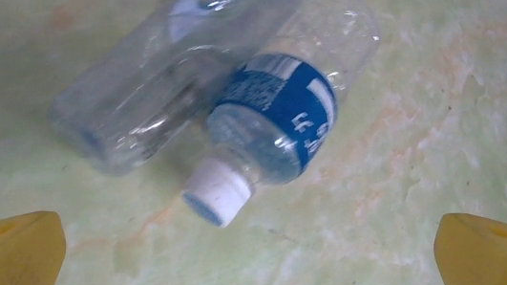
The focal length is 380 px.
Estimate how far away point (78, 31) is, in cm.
20.8
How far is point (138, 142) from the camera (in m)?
0.163
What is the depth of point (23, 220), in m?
0.083
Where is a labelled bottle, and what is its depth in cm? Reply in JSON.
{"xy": [273, 117], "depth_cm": 18.3}
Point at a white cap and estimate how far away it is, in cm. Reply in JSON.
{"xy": [216, 191], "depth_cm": 17.7}
